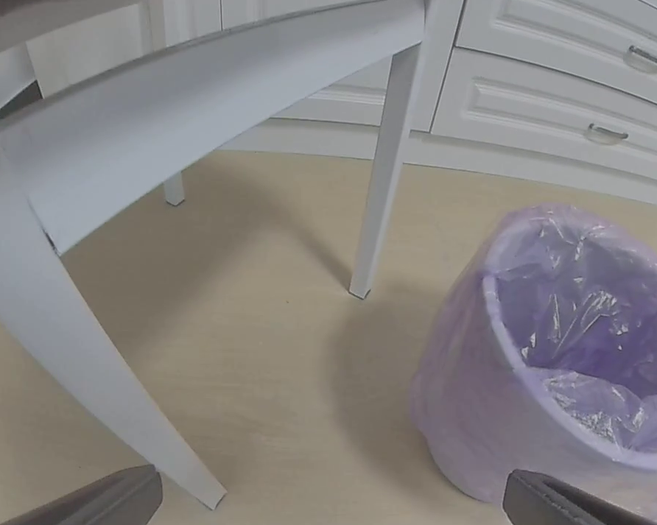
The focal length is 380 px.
Operator: which of the point at (72, 359) and the point at (289, 238) does the camera see from farther away
Robot: point at (289, 238)
Operator: Is the point at (465, 297) nearer the camera than the point at (322, 20), or is it the reverse?
Robot: point at (322, 20)
Operator: How far is the point at (641, 221) from the point at (289, 238)? [cm] Just the number.
Robot: 85.9
Operator: How far are the point at (72, 359) and the point at (466, 284) from each other? [cm] Just the number.
Robot: 25.4
